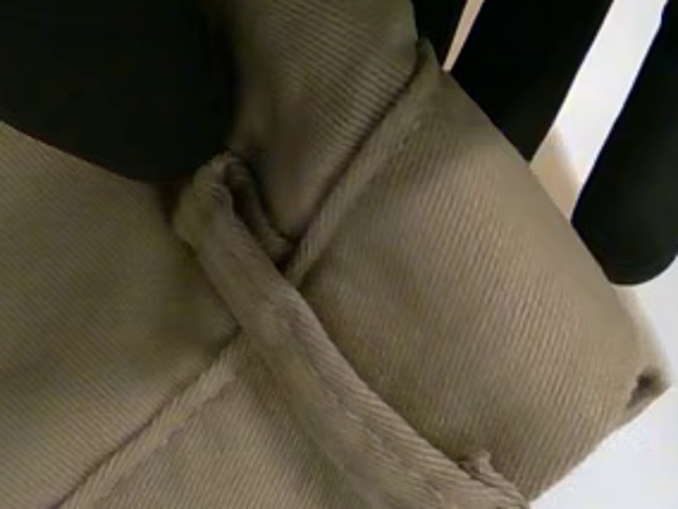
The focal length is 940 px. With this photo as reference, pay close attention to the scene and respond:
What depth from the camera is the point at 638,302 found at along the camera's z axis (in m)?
0.344

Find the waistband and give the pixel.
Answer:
(485, 285)

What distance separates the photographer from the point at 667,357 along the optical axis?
1.113 ft

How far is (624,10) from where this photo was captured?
45.6 cm

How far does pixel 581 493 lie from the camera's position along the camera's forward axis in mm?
273

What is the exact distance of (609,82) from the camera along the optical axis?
1.332 feet

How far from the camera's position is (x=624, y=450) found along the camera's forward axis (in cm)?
29.7

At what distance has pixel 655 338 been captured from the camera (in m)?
0.340
